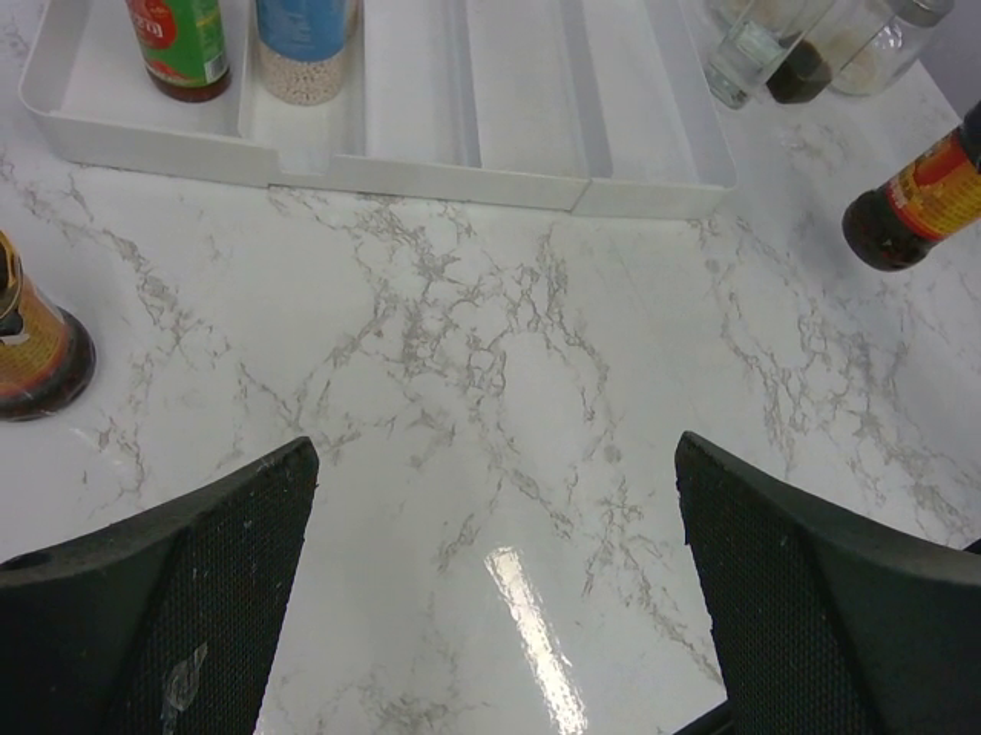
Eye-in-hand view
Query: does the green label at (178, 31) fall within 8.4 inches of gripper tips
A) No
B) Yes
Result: A)
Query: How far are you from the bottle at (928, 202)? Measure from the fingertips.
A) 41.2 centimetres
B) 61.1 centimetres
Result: A)
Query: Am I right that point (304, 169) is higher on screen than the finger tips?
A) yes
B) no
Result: A)
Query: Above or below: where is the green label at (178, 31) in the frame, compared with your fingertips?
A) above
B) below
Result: A)
